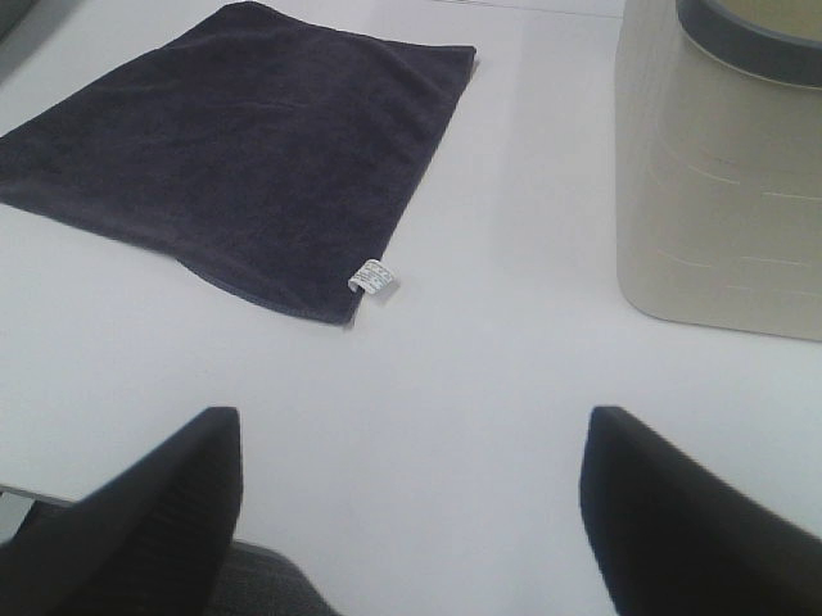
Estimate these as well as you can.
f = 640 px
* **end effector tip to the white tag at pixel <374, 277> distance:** 32.7 cm
